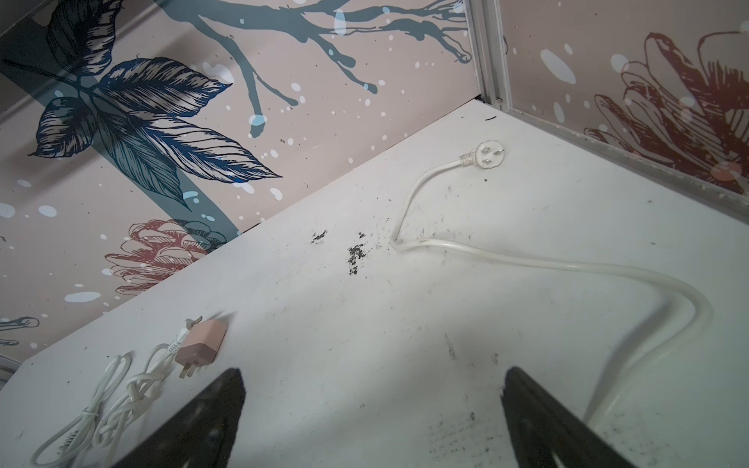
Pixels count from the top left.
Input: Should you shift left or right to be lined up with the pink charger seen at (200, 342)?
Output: left
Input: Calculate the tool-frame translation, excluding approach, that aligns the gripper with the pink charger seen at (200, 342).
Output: 20.5 centimeters left, then 16.7 centimeters down
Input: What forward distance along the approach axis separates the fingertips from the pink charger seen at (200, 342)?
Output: ~16.4 centimeters
